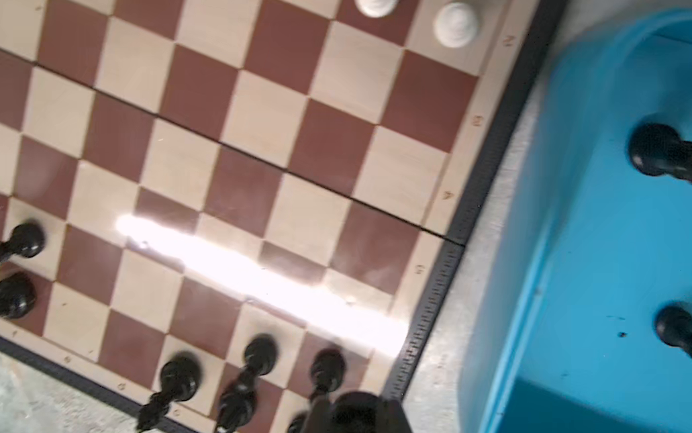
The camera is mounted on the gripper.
**Question:** The board at (179, 82) to pixel (428, 347), how far?
A. 6 inches B. 3 inches
**Answer:** A

**Question:** How far does the camera sit from the board at (179, 82)?
A. 33 inches B. 16 inches C. 8 inches
**Answer:** C

**Question:** What's the z-distance of pixel (682, 227) from the camera?
A. 7 inches B. 23 inches C. 13 inches D. 4 inches
**Answer:** A

**Question:** Quick one: depth of pixel (262, 229)?
A. 38 inches B. 8 inches C. 18 inches
**Answer:** B

**Question:** What's the distance to pixel (428, 347) from the camera position?
A. 9 inches B. 17 inches
**Answer:** A

**Question:** How far is pixel (256, 148) from where the picture was taken?
A. 4 inches B. 8 inches C. 2 inches
**Answer:** B

